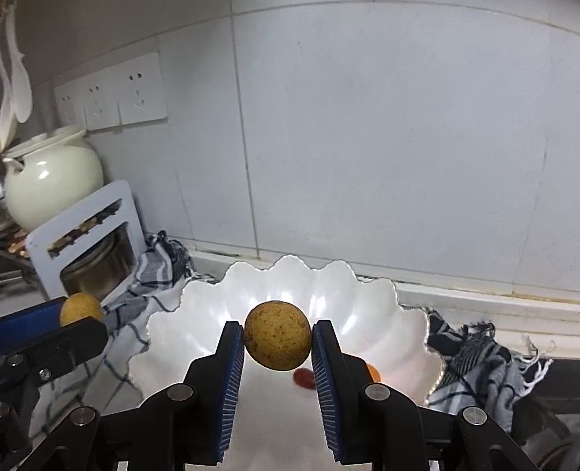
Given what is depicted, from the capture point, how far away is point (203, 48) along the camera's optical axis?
1.068 feet

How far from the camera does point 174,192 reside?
44.3cm

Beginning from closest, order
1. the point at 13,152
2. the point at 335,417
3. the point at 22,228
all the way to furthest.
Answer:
the point at 335,417, the point at 13,152, the point at 22,228

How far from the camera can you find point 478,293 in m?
0.354

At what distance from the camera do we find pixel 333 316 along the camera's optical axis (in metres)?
0.373

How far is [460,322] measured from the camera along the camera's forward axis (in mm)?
363

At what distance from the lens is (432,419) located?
70mm

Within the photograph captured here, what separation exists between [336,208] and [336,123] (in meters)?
0.098

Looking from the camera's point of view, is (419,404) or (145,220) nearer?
(419,404)

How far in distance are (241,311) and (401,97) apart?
29.1cm

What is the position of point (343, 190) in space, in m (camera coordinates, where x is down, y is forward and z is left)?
(-0.050, 0.361, -0.059)

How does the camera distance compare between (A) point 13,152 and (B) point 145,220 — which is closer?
(A) point 13,152

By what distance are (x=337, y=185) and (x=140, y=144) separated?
0.918 ft

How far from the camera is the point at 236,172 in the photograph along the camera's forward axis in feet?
1.295

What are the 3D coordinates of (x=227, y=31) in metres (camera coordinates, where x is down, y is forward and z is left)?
(-0.224, 0.308, 0.066)

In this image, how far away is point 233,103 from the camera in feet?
1.150

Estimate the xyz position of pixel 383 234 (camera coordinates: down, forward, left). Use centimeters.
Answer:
(-0.1, 36.9, -10.7)

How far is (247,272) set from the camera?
15.33 inches

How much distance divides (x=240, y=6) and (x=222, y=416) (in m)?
0.364

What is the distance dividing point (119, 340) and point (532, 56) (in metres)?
0.553

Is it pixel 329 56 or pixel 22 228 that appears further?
pixel 22 228

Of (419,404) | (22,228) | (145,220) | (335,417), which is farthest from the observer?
(145,220)

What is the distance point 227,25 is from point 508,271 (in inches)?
16.79
